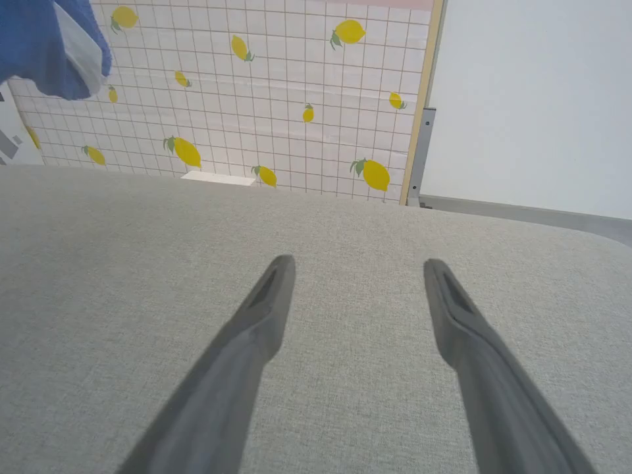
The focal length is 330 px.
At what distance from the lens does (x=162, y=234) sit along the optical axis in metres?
0.373

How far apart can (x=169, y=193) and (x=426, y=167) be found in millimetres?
873

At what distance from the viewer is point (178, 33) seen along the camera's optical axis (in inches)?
34.12

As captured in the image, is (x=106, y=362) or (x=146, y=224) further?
(x=146, y=224)

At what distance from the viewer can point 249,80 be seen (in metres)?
0.892

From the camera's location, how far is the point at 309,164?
3.240 feet

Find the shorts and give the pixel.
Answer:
(5, 47)

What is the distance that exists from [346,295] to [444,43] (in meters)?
0.905

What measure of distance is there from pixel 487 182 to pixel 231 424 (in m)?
1.196

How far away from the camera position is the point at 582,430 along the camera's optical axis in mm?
195

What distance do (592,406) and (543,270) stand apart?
0.166m

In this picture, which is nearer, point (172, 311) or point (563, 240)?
point (172, 311)

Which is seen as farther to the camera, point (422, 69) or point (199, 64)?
point (199, 64)

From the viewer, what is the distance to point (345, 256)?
34.6cm

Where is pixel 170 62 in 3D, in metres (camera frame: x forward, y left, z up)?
(0.914, 0.394, 0.477)

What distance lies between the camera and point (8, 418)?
215mm

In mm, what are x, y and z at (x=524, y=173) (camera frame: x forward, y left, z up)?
(1025, -703, 214)

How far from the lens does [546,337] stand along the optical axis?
25.8 cm
